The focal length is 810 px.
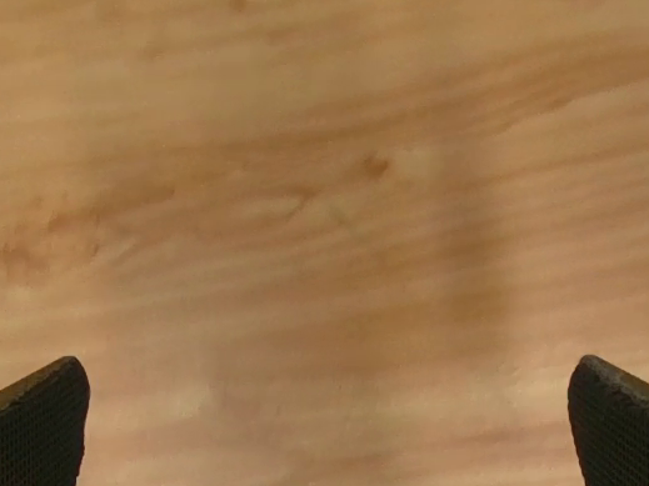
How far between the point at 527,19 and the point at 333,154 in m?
0.09

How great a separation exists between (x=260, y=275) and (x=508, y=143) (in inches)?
4.21

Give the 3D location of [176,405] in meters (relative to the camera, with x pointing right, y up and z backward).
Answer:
(-0.058, -0.065, -0.319)

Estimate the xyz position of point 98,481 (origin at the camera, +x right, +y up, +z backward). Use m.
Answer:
(-0.091, -0.097, -0.323)

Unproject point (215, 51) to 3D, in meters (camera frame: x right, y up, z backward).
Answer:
(-0.042, 0.074, -0.317)

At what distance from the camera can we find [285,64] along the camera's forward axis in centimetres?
31.3

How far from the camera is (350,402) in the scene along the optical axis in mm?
310

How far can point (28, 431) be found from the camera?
0.12 m

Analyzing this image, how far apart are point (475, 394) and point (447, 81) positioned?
4.68 inches

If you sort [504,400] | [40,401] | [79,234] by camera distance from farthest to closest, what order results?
1. [79,234]
2. [504,400]
3. [40,401]

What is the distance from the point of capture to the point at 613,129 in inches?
11.74

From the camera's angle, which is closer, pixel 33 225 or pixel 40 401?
pixel 40 401

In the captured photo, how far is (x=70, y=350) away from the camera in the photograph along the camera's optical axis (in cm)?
32.4

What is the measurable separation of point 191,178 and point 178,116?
25mm

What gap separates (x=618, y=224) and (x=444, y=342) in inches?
3.08

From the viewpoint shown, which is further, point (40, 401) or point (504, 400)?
point (504, 400)

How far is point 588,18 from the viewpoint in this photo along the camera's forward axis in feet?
0.98

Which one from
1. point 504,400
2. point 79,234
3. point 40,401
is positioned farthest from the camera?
point 79,234

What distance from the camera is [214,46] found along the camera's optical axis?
0.32 m

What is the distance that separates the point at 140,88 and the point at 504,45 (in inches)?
5.55

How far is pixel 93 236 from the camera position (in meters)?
0.32

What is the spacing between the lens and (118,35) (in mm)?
321

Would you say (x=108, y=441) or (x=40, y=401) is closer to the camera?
(x=40, y=401)
